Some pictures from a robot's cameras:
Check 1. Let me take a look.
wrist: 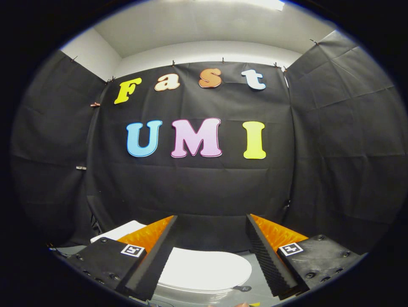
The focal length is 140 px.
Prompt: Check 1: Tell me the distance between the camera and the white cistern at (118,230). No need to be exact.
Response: 19 inches

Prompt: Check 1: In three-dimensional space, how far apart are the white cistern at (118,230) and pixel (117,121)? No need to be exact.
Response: 41 inches

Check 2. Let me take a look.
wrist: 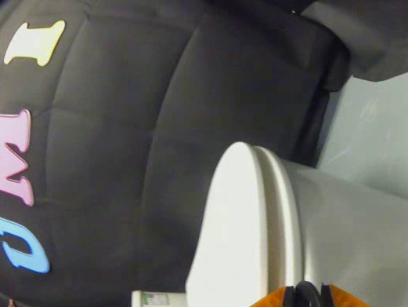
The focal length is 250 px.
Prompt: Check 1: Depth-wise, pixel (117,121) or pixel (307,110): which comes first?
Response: pixel (307,110)

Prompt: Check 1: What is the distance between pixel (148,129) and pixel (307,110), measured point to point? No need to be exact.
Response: 48 inches

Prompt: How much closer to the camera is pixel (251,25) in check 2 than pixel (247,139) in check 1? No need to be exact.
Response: 8 inches

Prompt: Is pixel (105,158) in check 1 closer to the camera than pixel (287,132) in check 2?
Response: nope

